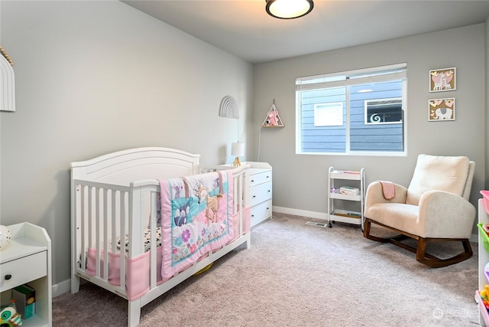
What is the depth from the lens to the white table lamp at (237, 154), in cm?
354.6
